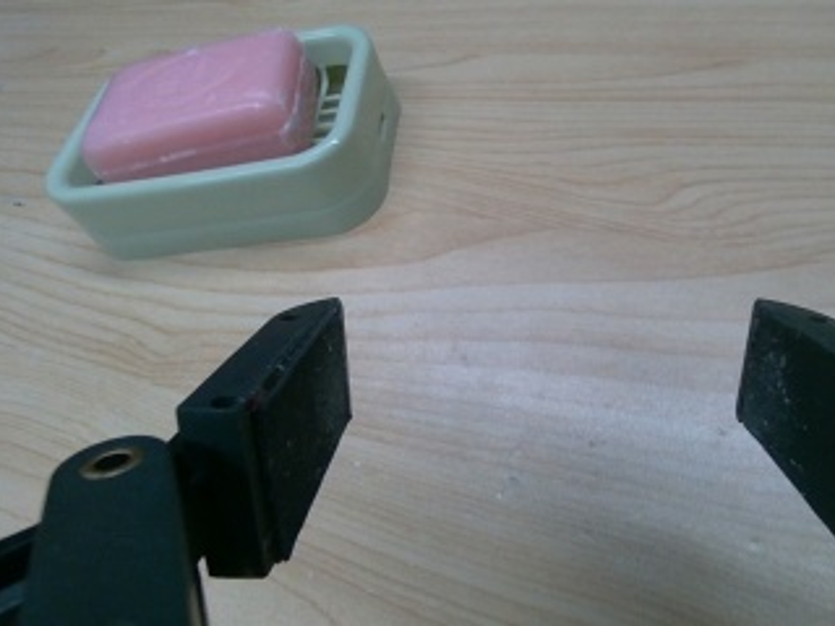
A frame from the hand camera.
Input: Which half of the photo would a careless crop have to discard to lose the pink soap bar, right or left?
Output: left
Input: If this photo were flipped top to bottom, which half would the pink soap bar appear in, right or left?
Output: left
